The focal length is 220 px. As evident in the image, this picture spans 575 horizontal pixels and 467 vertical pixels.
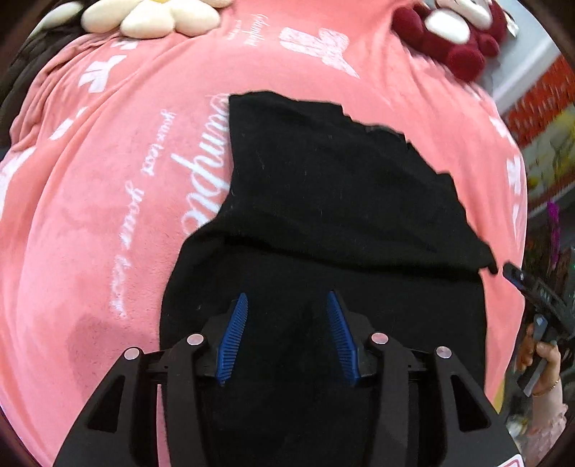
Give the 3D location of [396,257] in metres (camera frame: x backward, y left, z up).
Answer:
(-0.177, -0.094, -0.014)

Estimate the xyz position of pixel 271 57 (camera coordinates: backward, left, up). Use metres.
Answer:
(-0.336, 0.035, 0.373)

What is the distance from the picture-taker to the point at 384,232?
184mm

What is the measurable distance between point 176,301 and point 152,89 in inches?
11.36

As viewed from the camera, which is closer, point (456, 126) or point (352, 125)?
point (352, 125)

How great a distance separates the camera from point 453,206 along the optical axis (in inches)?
10.23

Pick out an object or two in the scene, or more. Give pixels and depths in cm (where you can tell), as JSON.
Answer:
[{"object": "small black garment", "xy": [323, 201], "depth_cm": 17.4}, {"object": "pink blanket", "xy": [90, 233]}, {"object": "daisy cushion", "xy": [154, 16]}]

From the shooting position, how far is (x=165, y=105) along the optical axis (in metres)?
0.197

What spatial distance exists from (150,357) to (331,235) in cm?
14.2

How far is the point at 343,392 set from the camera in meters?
0.122

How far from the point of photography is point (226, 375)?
0.219 feet

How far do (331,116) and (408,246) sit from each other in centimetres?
17.5

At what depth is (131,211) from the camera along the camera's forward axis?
5.52 inches

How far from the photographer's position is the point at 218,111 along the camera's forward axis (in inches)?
8.15

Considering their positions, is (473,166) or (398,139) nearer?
(398,139)

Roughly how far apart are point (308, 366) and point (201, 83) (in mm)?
339

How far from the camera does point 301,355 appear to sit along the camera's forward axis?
128 mm

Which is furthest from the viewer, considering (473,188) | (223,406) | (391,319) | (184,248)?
(473,188)
